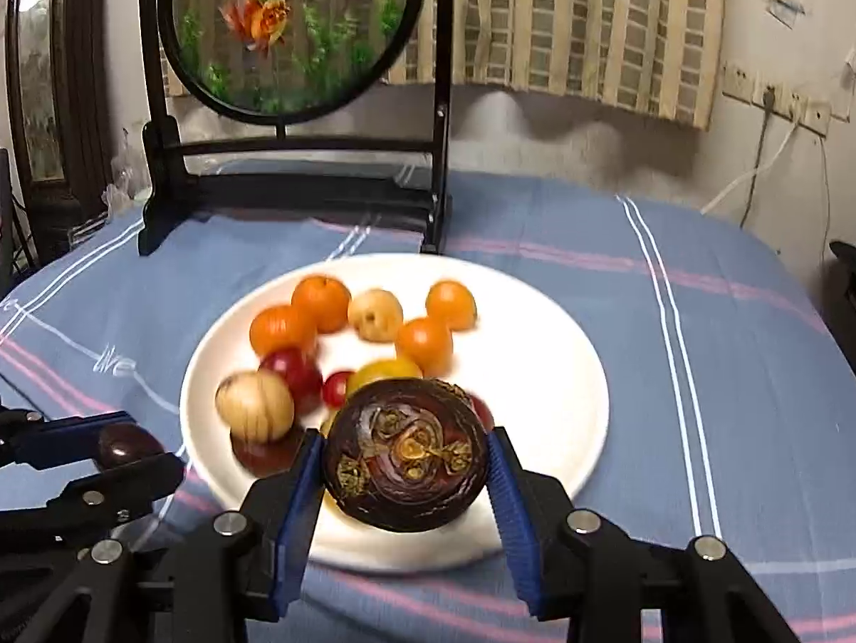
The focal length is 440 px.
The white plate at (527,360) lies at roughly 29.1 cm from the camera.
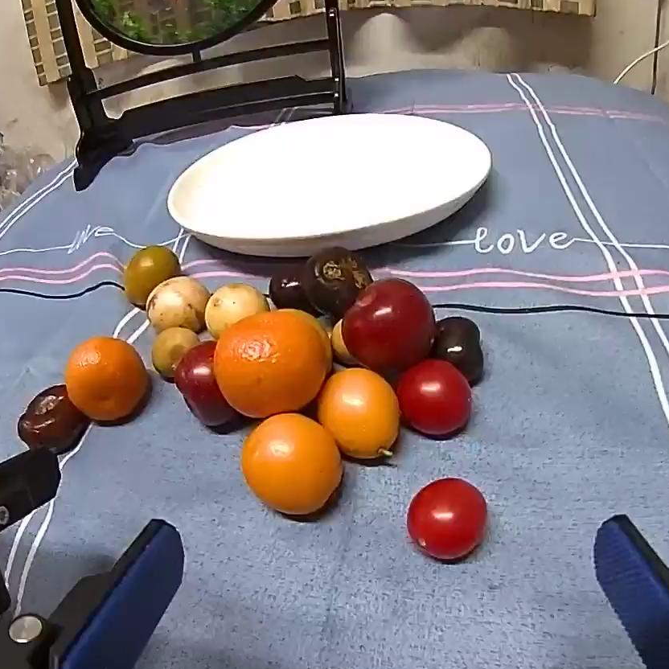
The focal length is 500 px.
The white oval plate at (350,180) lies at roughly 39.5 cm from the camera.
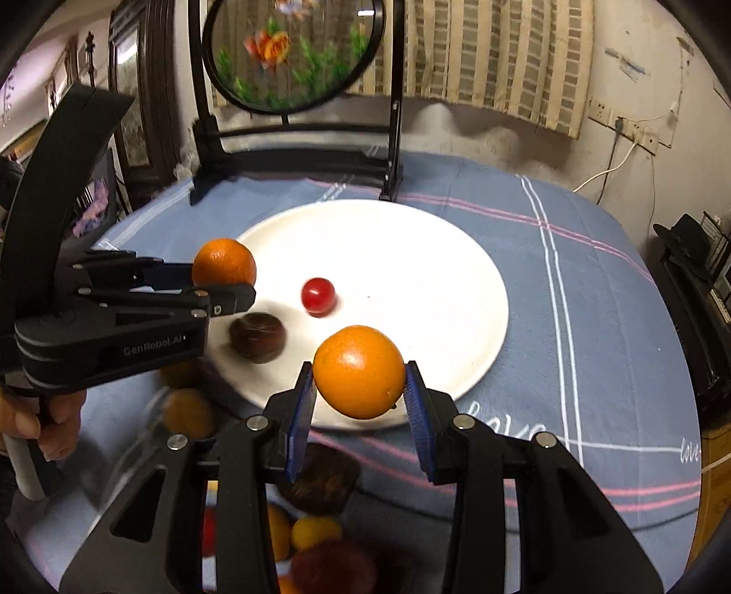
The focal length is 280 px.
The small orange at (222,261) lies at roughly 15.4 cm from the camera.
